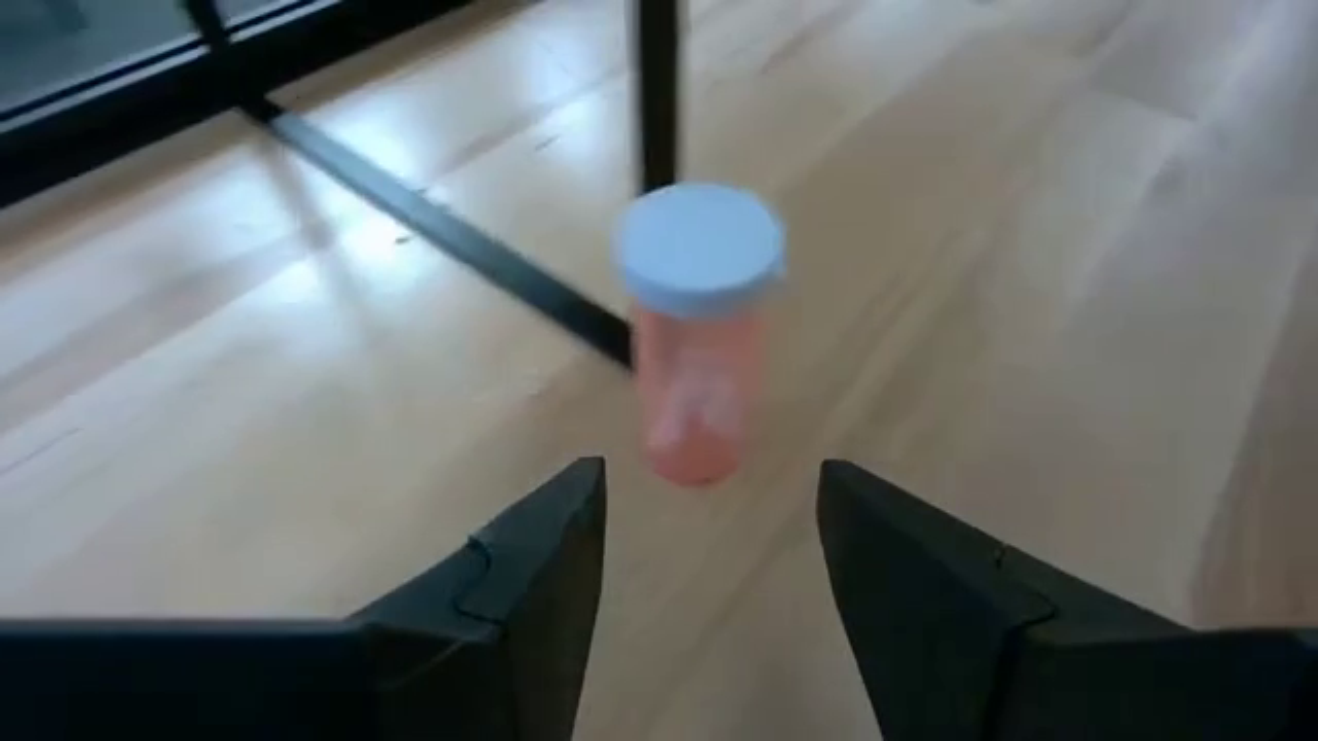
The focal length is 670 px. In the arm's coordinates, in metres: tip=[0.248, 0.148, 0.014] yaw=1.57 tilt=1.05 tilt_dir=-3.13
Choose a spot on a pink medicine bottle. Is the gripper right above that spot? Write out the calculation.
Pink medicine bottle: at (697, 239)
Where the gripper would land: (717, 567)
Error right in the picture ≈ -0.004 m
Error up in the picture ≈ 0.027 m
Picture right, in the arm's axes = (cos(yaw), sin(yaw)) = (cos(1.57), sin(1.57)) = (0.001, 1.000)
Picture up, in the arm's axes = (-sin(yaw), cos(yaw)) = (-1.000, 0.001)
Move = error right × picture right + error up × picture up = -0.004 × (0.001, 1.000) + 0.027 × (-1.000, 0.001) = (-0.027, -0.004) m
New position = tip + move = (0.248, 0.148) + (-0.027, -0.004) = (0.221, 0.144) m
Length of the move = √((-0.027)² + (-0.004)²) = 0.027 m
Lined up (within 0.02 m)? 0.027 ≥ 0.02, so no
